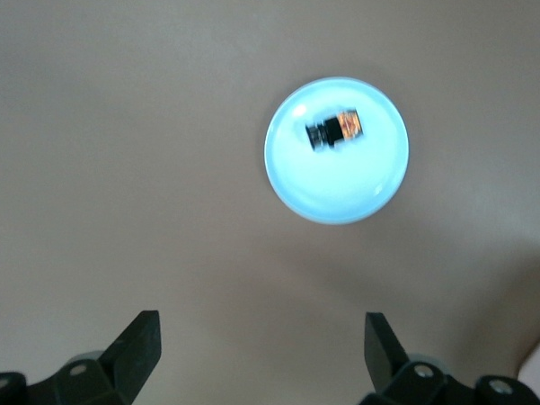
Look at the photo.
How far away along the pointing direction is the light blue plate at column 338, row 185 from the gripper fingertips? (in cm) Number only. 31.6
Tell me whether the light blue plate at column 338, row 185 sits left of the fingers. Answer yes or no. No
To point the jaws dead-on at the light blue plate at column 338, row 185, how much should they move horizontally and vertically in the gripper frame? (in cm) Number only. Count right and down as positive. 8.3, -5.3
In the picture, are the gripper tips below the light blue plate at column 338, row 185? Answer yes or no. Yes
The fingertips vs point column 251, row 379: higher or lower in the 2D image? Higher
